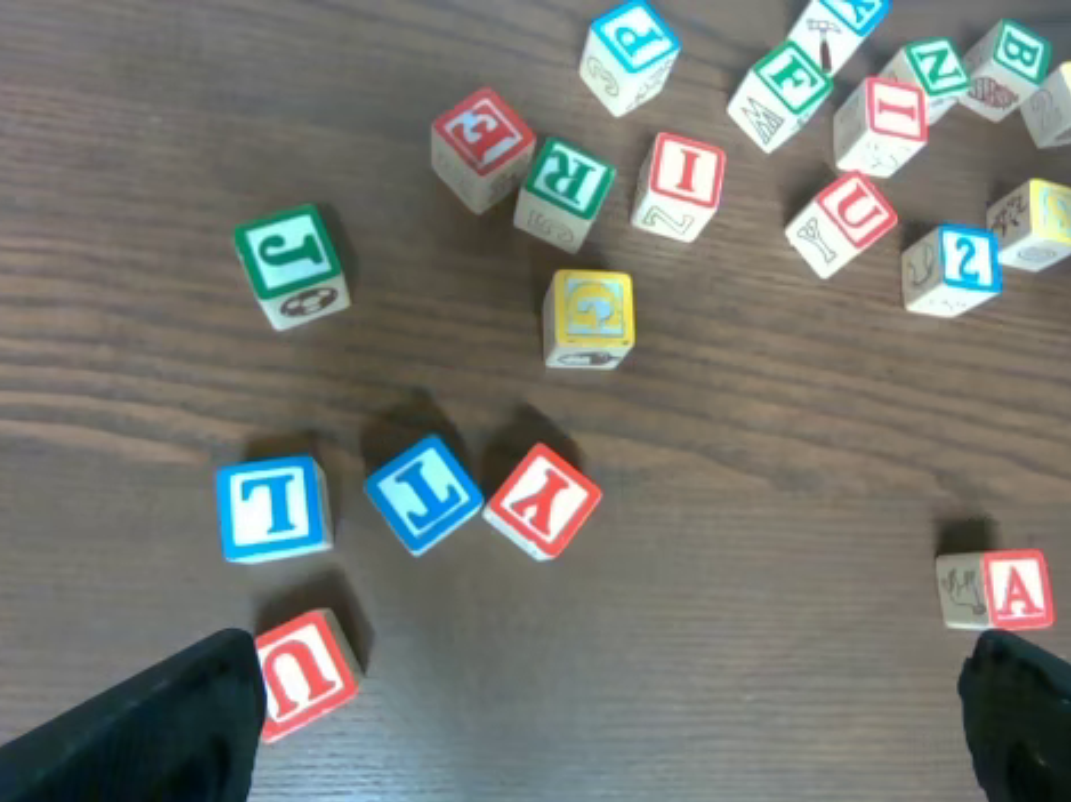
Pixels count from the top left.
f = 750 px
### Would pushing the blue block at pixel column 425, row 494 to the left, as seen from the camera, move it toward the yellow block at pixel column 588, row 293?
no

### Reading the image line by line, starting at the top like a page of text, which of the blue block at pixel column 425, row 494 or the yellow block at pixel column 588, row 293 comes earlier?
the yellow block

### Turn the photo upside down with a half-turn. Is the yellow block at pixel column 588, row 293 then to the left or right of the blue block at pixel column 425, row 494?
left

